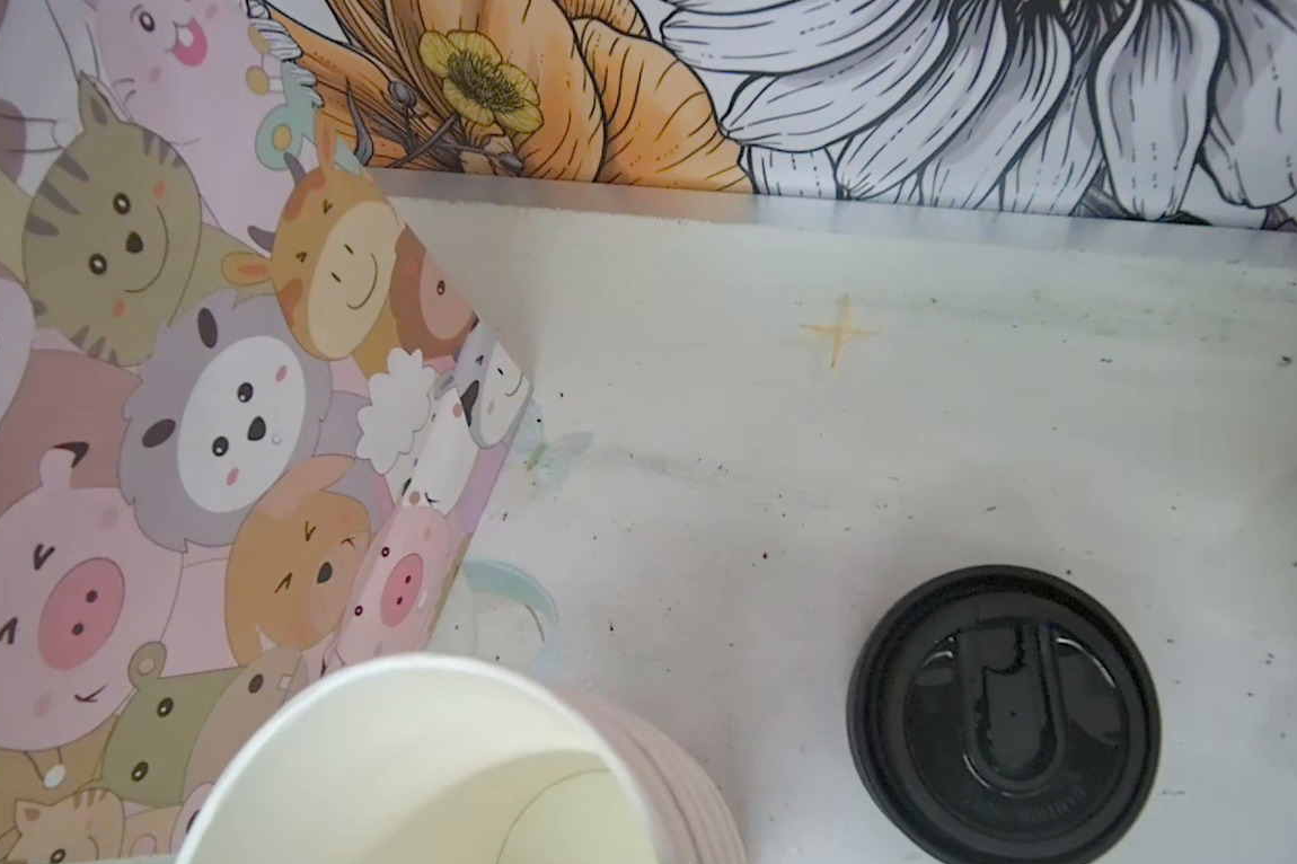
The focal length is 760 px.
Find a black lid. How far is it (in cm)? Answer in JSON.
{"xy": [1000, 696], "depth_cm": 23.1}
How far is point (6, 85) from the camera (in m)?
0.147
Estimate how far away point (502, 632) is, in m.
0.340
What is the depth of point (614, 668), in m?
0.323
